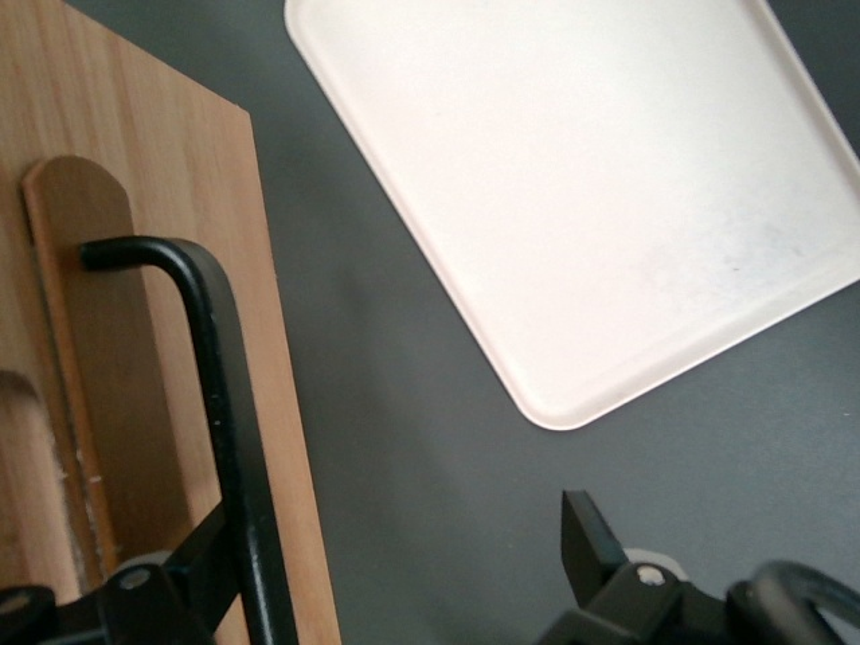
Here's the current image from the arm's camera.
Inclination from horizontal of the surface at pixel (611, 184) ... 0°
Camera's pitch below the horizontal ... 78°
